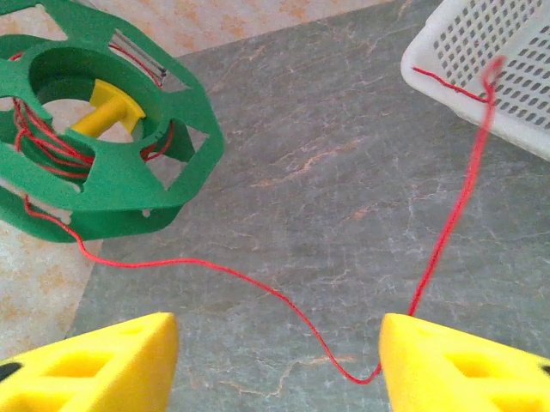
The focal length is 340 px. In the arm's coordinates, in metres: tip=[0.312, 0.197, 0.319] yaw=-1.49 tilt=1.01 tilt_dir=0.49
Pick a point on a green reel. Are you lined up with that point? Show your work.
Green reel: pixel (79, 68)
Where the gripper would land if lowered straight down: (445, 348)
Offset right in the picture ≈ -0.255 m
Offset up in the picture ≈ 0.265 m
Picture right, in the arm's axes = (cos(yaw), sin(yaw)) = (cos(-1.49), sin(-1.49)) = (0.081, -0.997)
Picture up, in the arm's axes = (-sin(yaw), cos(yaw)) = (0.997, 0.081)
Move = offset right × picture right + offset up × picture up = -0.255 × (0.081, -0.997) + 0.265 × (0.997, 0.081) = (0.244, 0.276) m
New position = tip + move = (0.312, 0.197) + (0.244, 0.276) = (0.556, 0.473) m
Distance to move = √(0.244² + 0.276²) = 0.368 m
Lined up (within 0.02 m)? 0.368 ≥ 0.02, so no
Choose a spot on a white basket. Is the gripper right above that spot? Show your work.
White basket: pixel (465, 33)
Where the gripper would land if lowered straight down: (445, 348)
Offset right in the picture ≈ 0.089 m
Offset up in the picture ≈ 0.297 m
Picture right, in the arm's axes = (cos(yaw), sin(yaw)) = (cos(-1.49), sin(-1.49)) = (0.081, -0.997)
Picture up, in the arm's axes = (-sin(yaw), cos(yaw)) = (0.997, 0.081)
Move = offset right × picture right + offset up × picture up = 0.089 × (0.081, -0.997) + 0.297 × (0.997, 0.081) = (0.303, -0.065) m
New position = tip + move = (0.312, 0.197) + (0.303, -0.065) = (0.615, 0.132) m
Distance to move = √(0.303² + (-0.065)²) = 0.310 m
Lined up (within 0.02 m)? 0.310 ≥ 0.02, so no
